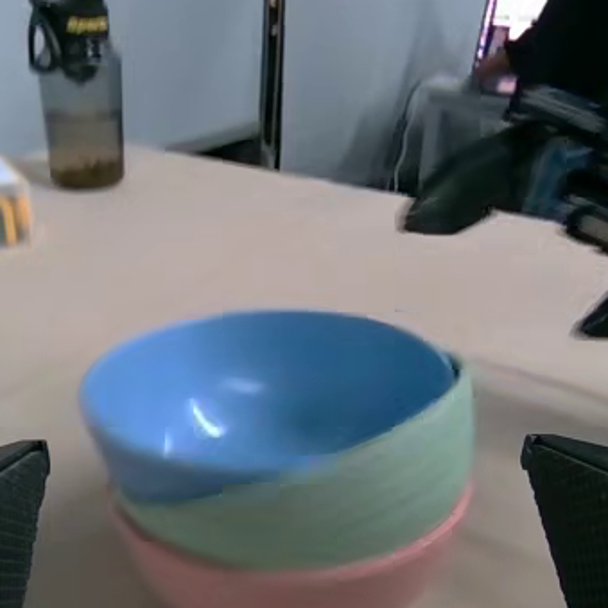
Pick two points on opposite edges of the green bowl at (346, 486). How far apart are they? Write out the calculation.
True size ≈ 9.5 cm
Edges: (185, 550), (472, 436)
Apparent size = √((472 - 185)² + (550 - 436)²) = 309 px
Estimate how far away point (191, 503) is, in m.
0.204
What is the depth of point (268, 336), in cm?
30.2
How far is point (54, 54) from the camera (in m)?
0.686
